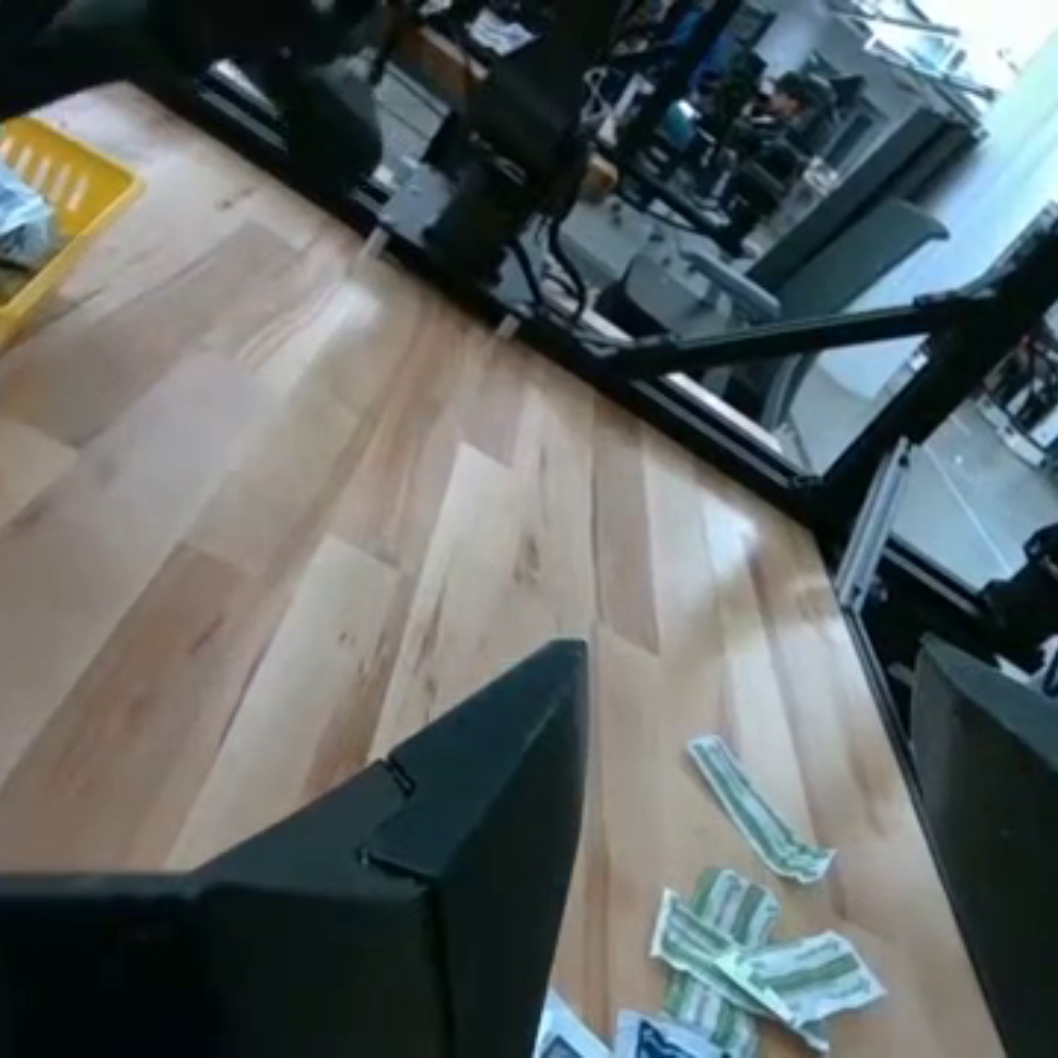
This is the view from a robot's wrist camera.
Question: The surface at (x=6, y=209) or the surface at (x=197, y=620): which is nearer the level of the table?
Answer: the surface at (x=197, y=620)

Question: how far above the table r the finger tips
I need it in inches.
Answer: about 7.4 inches

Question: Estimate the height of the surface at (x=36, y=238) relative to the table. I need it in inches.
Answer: about 1.7 inches

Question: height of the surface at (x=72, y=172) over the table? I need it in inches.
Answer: about 2.0 inches

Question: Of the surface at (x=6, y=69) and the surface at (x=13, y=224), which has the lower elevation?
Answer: the surface at (x=13, y=224)

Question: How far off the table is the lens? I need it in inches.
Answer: about 9.4 inches

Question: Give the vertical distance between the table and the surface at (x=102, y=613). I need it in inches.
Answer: about 0.0 inches

